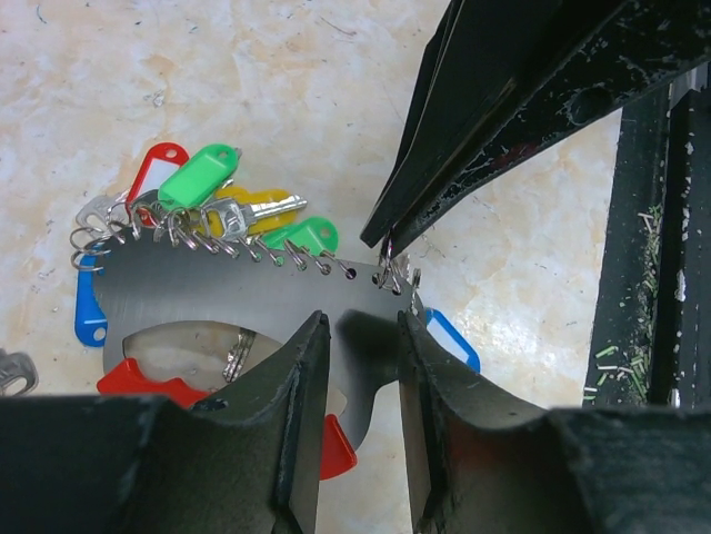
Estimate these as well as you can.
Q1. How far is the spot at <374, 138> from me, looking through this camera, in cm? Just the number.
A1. 25.0

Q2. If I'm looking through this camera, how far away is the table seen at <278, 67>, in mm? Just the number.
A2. 263

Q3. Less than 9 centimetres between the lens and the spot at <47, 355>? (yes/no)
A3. No.

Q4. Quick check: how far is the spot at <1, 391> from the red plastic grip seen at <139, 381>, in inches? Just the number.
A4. 2.5

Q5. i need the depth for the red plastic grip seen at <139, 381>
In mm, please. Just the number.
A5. 181

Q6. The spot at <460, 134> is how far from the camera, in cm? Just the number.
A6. 11.3

